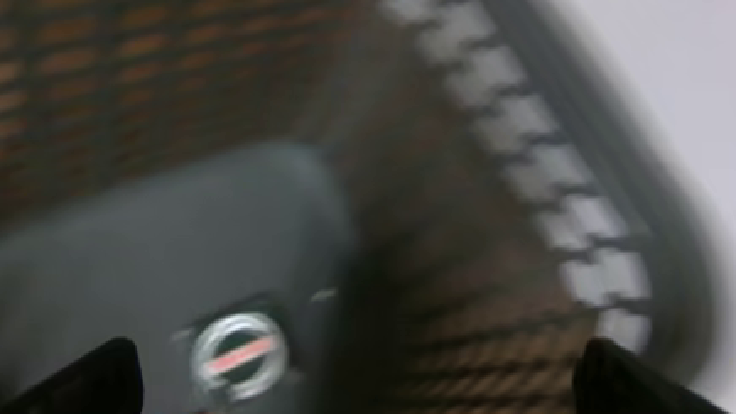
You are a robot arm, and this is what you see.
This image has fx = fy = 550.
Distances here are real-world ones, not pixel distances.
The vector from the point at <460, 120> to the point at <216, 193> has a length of 20.7 cm.
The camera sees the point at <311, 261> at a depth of 45.9 cm.
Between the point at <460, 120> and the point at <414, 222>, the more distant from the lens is the point at <414, 222>.
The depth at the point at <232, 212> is 44.6 cm.
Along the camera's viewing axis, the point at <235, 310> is 41.4 cm out.
